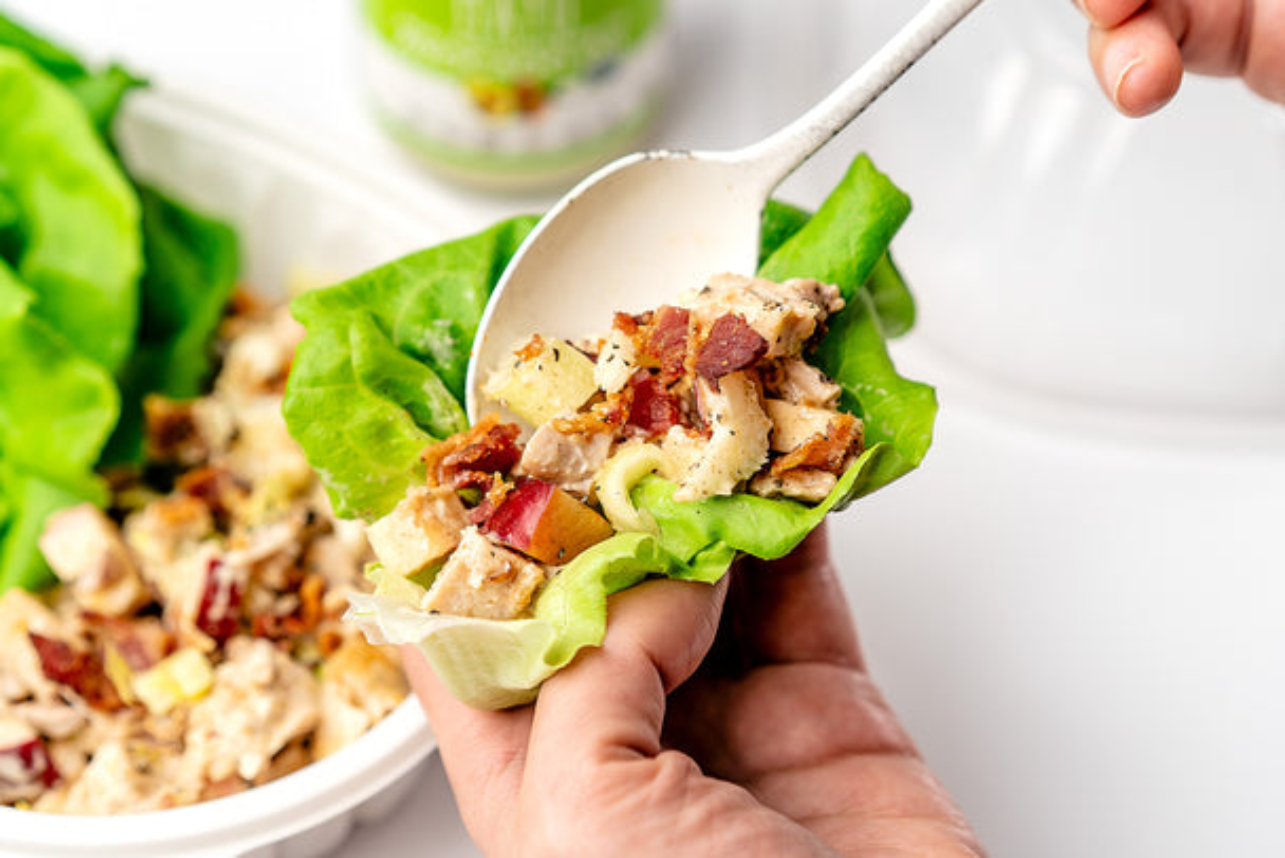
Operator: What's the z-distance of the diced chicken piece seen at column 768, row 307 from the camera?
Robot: About 33.4 centimetres.
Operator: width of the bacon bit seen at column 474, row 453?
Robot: Close to 0.8 centimetres.
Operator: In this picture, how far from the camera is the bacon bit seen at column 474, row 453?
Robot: Maybe 34.6 centimetres.
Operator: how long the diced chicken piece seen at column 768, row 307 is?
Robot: I'd guess 2.6 centimetres.
